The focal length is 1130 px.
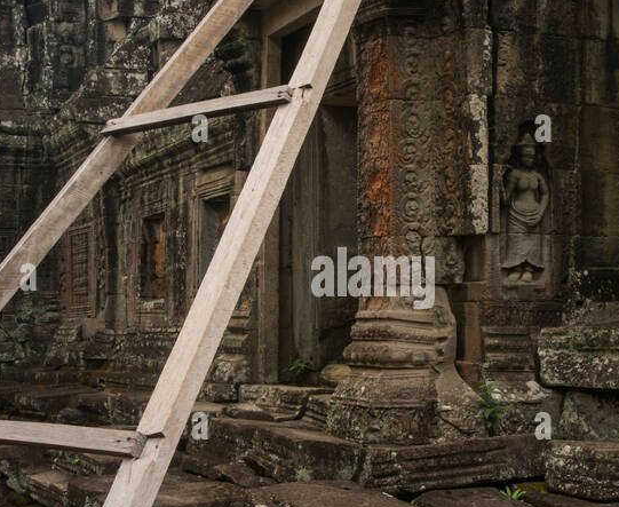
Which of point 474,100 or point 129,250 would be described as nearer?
point 474,100

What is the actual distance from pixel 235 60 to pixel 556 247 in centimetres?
345

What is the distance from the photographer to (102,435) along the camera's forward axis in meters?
4.30

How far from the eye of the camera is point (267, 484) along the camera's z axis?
6.47m

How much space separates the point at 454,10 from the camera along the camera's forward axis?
6832mm

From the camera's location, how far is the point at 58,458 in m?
9.21

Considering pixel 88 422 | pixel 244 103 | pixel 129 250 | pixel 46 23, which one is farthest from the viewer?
pixel 46 23

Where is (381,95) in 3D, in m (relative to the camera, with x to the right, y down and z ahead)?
(0.44, -0.95, 6.91)

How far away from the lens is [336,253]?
8.46 m

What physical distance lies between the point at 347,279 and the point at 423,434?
6.10 feet

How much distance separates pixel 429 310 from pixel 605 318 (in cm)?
107

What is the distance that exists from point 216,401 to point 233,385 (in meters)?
0.23

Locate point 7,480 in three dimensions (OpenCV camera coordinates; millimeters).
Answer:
(-2500, 1884, 9431)

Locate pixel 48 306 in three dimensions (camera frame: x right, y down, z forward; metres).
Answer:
(-4.37, 0.90, 19.29)

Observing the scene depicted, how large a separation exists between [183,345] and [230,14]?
106 inches

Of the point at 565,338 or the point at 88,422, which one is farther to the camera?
the point at 88,422

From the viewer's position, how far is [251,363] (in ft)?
29.2

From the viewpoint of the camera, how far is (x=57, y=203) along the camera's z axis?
5599mm

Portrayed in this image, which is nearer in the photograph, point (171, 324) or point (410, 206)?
point (410, 206)

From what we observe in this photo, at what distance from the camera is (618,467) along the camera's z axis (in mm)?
5819

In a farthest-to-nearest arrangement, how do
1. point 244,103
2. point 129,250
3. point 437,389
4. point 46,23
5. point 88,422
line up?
point 46,23, point 129,250, point 88,422, point 437,389, point 244,103

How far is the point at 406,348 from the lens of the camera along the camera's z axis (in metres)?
6.56

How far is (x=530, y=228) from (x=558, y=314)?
56 centimetres
